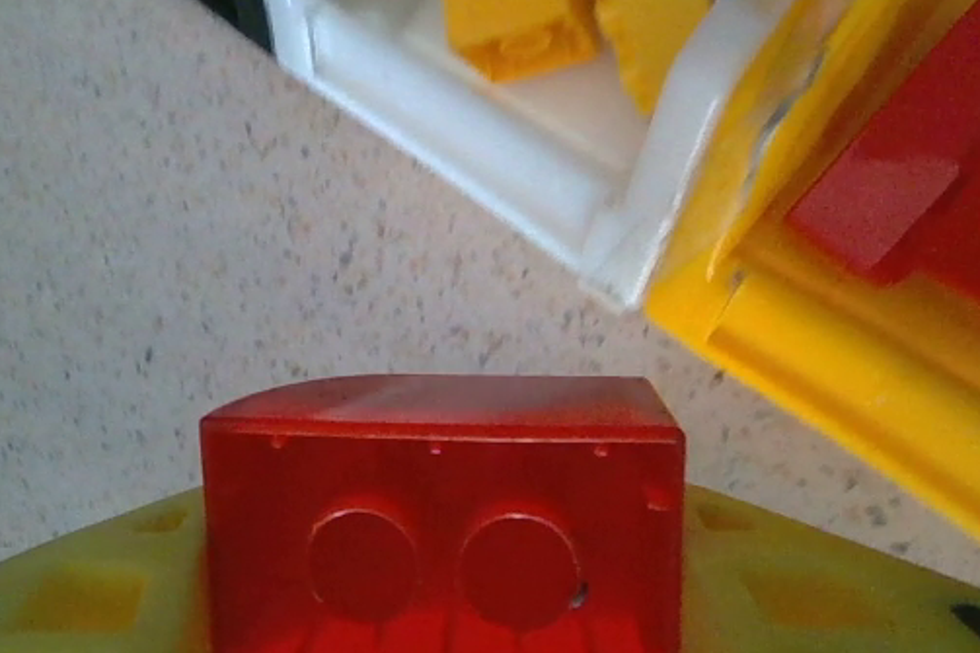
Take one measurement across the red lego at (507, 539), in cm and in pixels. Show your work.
Physical span ≈ 4.6 cm
Edge pixels: (209, 539), (680, 539)
Apparent span = 680 - 209 = 471 px
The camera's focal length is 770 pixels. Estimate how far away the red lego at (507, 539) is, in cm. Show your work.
Depth = focal length · physical span / apparent span = 770 · 4.6 / 471 = 7.5 cm
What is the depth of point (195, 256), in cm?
26.3
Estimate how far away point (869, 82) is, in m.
0.154
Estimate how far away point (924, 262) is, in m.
0.138
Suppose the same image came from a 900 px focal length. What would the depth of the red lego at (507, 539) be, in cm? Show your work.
Depth = focal length · physical span / apparent span = 900 · 4.6 / 471 = 8.8 cm
